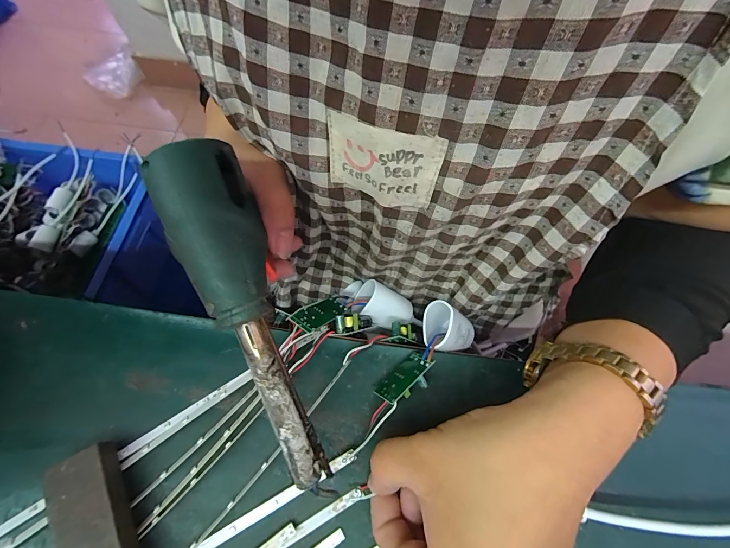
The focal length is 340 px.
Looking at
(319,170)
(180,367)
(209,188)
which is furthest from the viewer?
(180,367)

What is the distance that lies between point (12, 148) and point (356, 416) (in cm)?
94.7

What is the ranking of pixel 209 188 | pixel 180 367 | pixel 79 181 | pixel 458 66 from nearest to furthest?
pixel 458 66 < pixel 209 188 < pixel 180 367 < pixel 79 181

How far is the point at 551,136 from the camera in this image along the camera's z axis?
138 mm

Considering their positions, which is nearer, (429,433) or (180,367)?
(429,433)

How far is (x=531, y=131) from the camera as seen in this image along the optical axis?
0.133 meters

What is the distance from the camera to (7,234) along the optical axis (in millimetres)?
622

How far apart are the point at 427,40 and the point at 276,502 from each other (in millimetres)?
236

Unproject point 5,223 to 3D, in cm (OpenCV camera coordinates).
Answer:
(-66.3, -9.4, 62.0)

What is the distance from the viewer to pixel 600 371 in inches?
6.04

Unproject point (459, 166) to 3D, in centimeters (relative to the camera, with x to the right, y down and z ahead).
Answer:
(4.3, -4.9, 15.3)

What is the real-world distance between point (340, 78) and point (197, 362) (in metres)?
0.188

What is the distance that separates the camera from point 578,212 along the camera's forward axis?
0.565ft

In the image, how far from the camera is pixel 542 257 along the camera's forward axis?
0.199 metres

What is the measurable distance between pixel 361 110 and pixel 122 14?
4.945 feet

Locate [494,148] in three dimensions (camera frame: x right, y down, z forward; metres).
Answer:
(0.054, -0.052, 0.141)

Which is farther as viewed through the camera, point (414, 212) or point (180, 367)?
point (180, 367)

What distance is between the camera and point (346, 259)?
0.264 m

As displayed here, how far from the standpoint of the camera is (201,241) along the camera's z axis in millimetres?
145

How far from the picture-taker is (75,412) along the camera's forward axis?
0.683ft

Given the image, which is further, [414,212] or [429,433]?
[414,212]

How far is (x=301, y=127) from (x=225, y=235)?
6.7cm

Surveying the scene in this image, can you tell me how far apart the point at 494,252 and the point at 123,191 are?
752 millimetres
